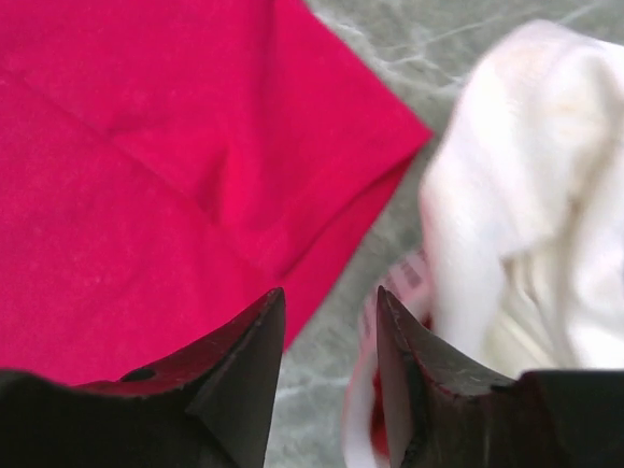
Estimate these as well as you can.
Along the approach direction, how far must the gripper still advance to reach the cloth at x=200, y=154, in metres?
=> 0.082 metres ahead.
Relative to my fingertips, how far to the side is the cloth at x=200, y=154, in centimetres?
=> Probably 6.4 centimetres to the left.
